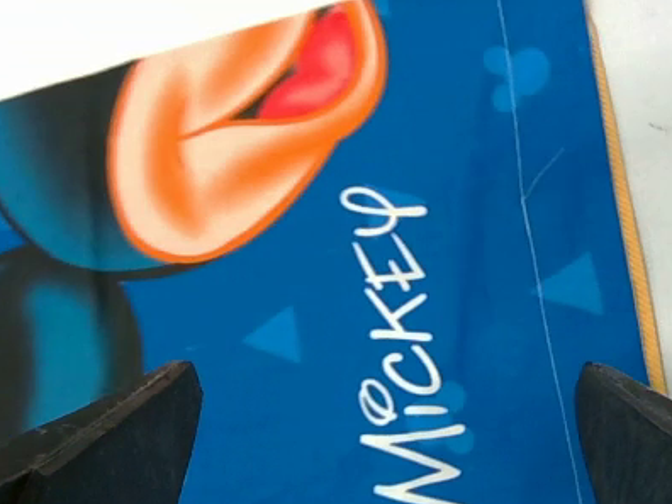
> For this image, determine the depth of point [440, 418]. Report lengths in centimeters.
~32.4 cm
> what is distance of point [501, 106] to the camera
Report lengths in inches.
~13.4 in
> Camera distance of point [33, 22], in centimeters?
~44.4 cm
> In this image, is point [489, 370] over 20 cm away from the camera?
Yes
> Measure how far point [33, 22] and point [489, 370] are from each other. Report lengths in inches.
~14.1 in
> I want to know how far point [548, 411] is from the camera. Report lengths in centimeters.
~30.9 cm
